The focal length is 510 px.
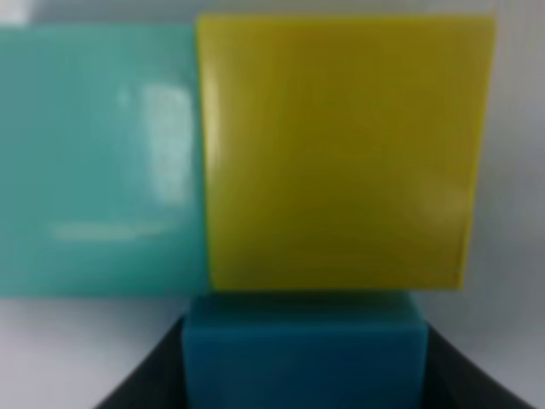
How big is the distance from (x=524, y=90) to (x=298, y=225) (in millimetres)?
66

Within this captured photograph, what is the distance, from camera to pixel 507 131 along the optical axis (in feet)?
0.393

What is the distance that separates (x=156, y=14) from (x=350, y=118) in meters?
0.063

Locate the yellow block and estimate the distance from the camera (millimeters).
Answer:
[341, 154], 87 millimeters

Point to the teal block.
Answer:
(102, 154)

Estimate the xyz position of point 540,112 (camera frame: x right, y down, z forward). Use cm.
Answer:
(6.2, -2.2, 11.8)

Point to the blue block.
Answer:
[304, 349]

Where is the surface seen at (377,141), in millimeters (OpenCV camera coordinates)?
(18, -11, 86)

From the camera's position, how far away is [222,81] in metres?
0.085

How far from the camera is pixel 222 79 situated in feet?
0.278

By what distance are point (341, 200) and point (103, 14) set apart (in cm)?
7.6

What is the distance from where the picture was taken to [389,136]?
0.086m

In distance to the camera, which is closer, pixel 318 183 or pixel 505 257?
pixel 318 183

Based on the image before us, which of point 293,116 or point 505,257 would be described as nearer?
point 293,116

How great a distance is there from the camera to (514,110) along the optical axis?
0.119m

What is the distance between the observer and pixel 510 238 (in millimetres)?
127

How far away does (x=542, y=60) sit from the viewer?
0.380 feet

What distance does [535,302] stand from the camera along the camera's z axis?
13.1 cm
